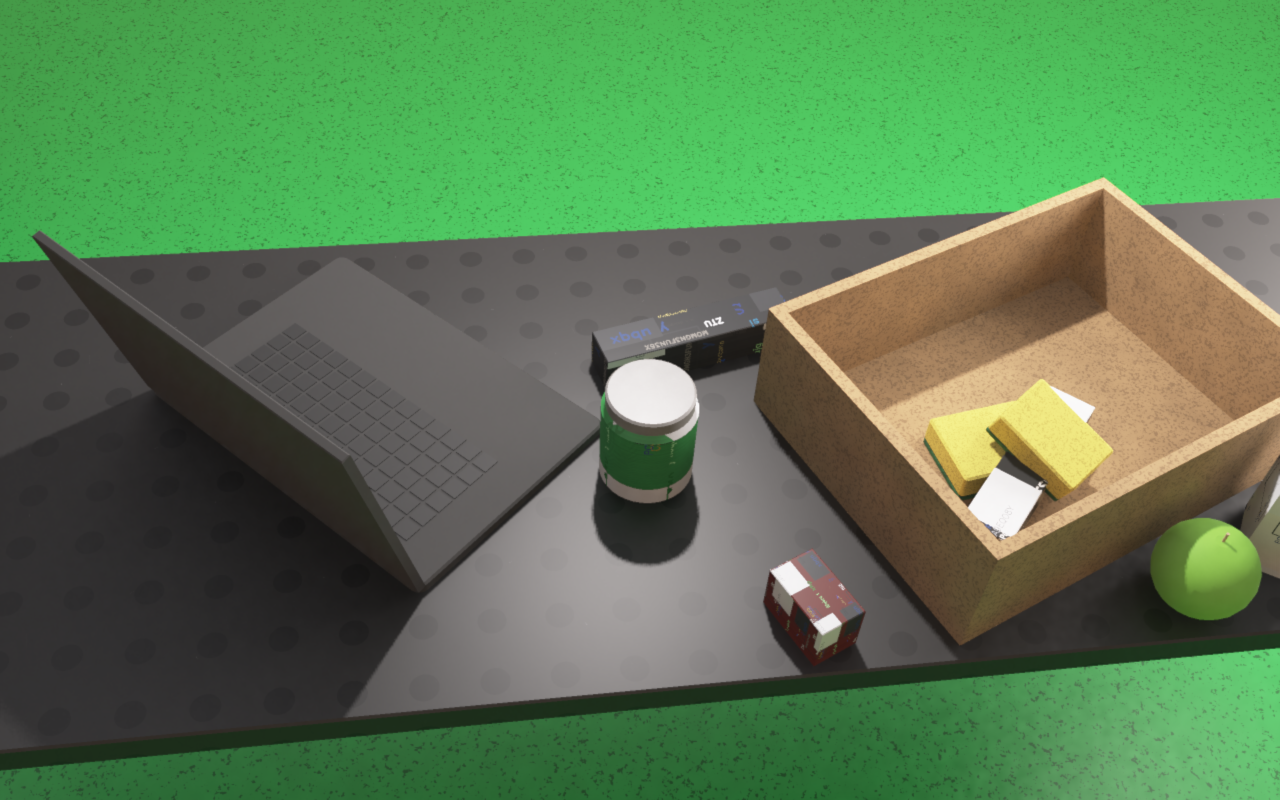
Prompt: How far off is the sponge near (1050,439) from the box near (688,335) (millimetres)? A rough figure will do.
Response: 336 millimeters

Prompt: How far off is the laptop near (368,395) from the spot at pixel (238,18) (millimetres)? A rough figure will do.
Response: 1829 millimeters

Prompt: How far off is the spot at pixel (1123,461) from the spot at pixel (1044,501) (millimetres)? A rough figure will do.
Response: 97 millimeters

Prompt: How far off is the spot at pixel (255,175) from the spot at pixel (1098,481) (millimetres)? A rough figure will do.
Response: 1710 millimeters

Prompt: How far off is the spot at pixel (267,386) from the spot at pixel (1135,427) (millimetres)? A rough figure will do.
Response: 805 millimeters

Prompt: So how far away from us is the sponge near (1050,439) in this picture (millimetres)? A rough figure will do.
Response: 1069 millimeters

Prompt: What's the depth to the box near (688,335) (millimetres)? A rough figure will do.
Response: 1177 millimeters

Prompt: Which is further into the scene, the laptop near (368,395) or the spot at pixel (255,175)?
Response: the spot at pixel (255,175)

